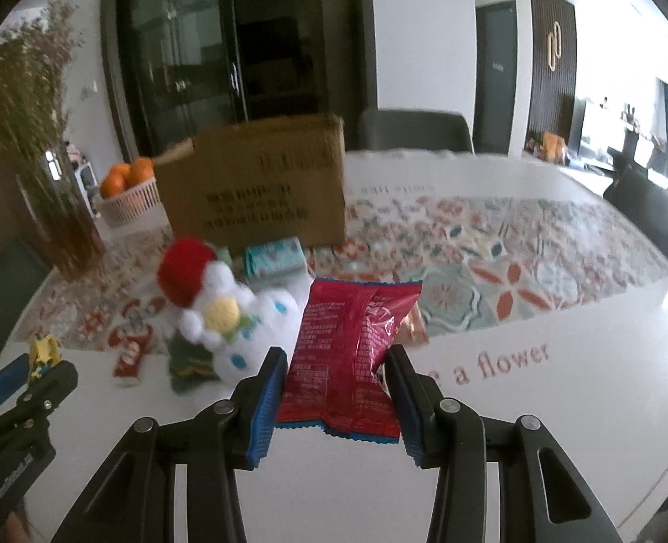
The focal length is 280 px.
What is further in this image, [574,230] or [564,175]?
[564,175]

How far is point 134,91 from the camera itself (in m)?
1.138

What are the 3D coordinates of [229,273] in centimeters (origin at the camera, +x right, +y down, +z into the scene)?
(-7.7, 0.1, 19.7)

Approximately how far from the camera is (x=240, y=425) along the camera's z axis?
6.6cm

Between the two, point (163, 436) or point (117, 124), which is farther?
point (117, 124)

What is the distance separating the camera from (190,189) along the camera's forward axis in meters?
0.295

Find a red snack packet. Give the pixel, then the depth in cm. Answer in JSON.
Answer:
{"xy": [347, 358], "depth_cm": 10.1}

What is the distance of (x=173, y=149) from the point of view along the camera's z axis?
0.326m

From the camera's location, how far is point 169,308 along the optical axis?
0.301 m

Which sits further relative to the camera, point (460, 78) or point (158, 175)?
point (460, 78)

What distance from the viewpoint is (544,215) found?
0.427m

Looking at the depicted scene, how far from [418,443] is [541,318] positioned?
0.282 m

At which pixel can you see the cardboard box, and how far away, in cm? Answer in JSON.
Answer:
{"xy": [257, 185], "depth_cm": 30.2}

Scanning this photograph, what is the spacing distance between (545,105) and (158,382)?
3288 millimetres

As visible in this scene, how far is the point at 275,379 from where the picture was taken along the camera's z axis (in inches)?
3.61

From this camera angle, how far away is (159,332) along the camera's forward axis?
0.272m

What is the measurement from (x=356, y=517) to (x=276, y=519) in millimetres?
56

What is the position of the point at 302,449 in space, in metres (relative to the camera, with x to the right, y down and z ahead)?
(-0.024, 0.133, 0.179)
